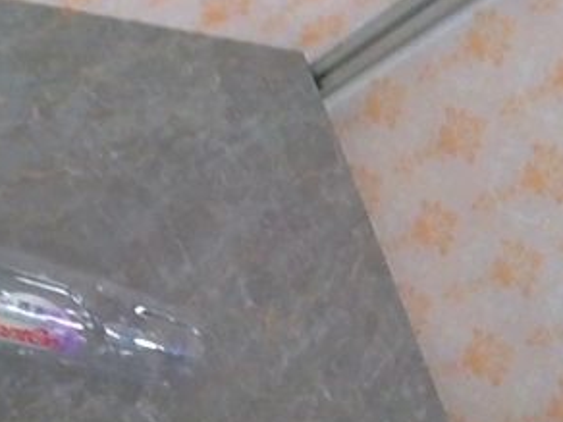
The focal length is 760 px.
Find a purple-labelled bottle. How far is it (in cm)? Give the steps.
Location: (22, 303)
Edges: (32, 356), (61, 264)
Apparent size = sqrt((61 - 32)^2 + (356 - 264)^2) = 96 px
Physical size ≈ 5.2 cm
Distance = focal length * physical size / apparent size = 760 * 5.2 / 96 = 41.2 cm
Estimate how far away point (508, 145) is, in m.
0.72
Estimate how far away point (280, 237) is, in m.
0.65
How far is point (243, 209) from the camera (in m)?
0.62
